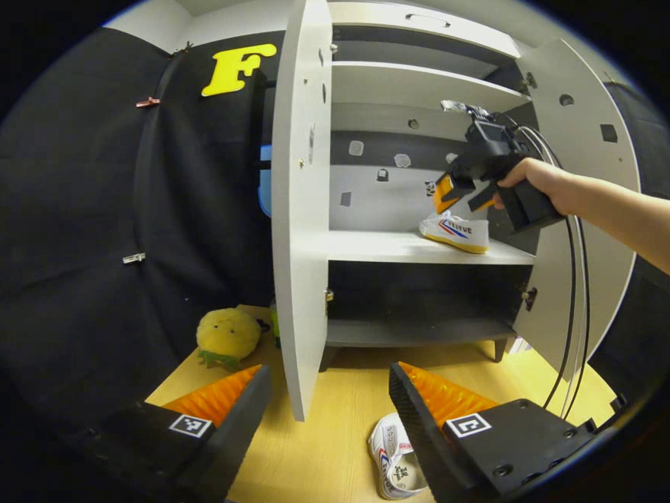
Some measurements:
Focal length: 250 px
farther-by the surface at (493,269) vs the surface at (447,397) (millimeters):
500
3D dist the surface at (181,242) to the surface at (358,138) (millimeters):
730
est. distance the surface at (447,397) to the surface at (326,238) (millimeters):
324
the surface at (426,395) observed depth (millimeters):
98
sensor-to-surface at (347,412) distance (millimeters):
378
the surface at (493,269) distance from the surface at (347,412) (millimeters):
563
greater camera distance (the surface at (326,238), the surface at (358,138)):
surface at (358,138)
